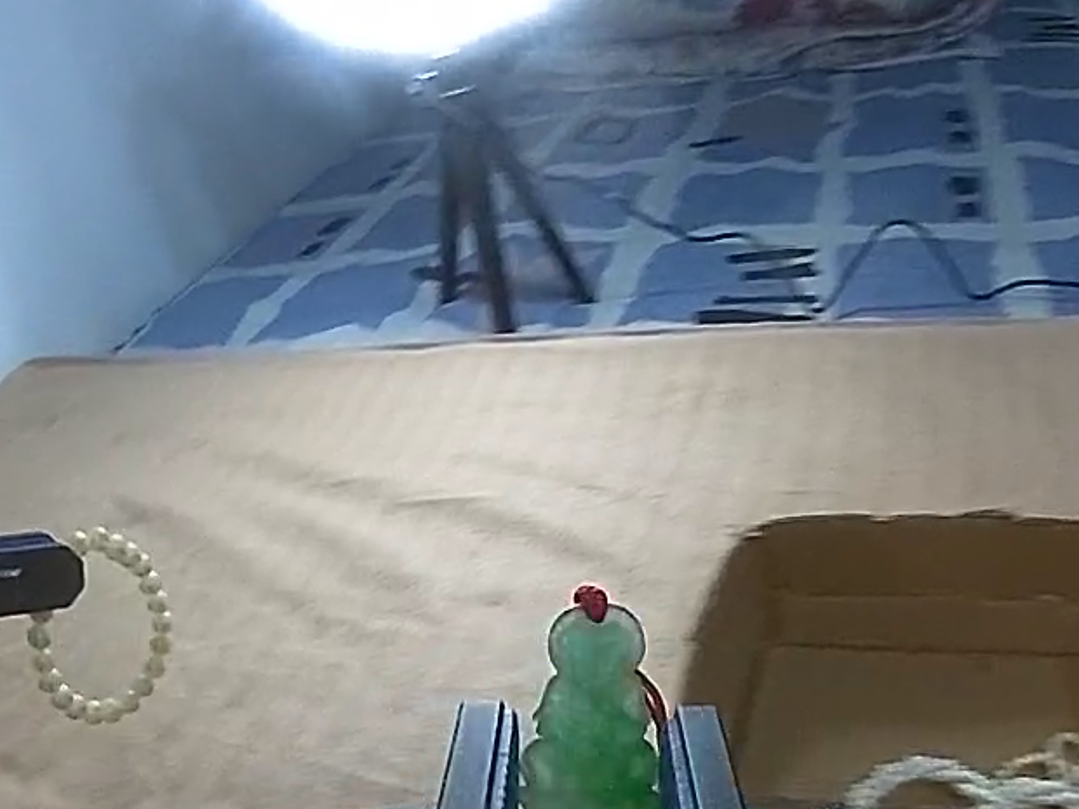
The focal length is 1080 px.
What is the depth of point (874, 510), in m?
0.49
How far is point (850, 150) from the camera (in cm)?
91.2
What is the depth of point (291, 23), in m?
0.62
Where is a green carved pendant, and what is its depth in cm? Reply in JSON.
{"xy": [592, 731], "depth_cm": 11.7}
